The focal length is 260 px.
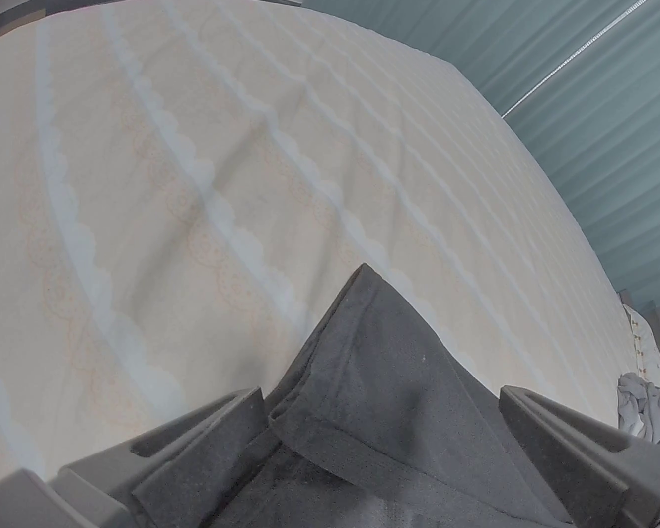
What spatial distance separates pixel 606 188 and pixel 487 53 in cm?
96.1

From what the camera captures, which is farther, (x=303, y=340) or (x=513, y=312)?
(x=513, y=312)

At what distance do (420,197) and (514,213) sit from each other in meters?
0.255

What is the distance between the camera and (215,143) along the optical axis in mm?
166

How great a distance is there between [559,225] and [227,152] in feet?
2.600

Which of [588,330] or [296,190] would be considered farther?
[588,330]

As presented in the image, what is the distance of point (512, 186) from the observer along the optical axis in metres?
0.434

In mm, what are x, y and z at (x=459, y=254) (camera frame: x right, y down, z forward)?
(128, -10, 236)

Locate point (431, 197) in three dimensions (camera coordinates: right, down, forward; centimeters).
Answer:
(10.6, -7.1, 25.6)

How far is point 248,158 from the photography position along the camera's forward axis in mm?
174

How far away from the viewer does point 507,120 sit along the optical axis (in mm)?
1065

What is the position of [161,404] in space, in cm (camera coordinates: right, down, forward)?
(-7.6, 6.0, 9.8)

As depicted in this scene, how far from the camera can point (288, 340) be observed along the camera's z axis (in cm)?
13.5

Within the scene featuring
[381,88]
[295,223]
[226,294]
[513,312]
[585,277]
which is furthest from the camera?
[585,277]

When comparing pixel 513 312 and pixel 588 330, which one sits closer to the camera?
pixel 513 312

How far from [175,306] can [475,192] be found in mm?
360

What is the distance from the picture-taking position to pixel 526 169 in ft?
1.977

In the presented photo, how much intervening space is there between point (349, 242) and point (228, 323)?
96 millimetres

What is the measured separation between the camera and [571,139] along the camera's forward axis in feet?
2.866

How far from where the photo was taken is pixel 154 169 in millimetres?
140

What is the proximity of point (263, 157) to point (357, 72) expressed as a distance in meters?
0.264

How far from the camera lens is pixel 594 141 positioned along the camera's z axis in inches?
31.05

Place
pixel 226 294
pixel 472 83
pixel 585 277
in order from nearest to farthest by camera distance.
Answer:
pixel 226 294, pixel 585 277, pixel 472 83
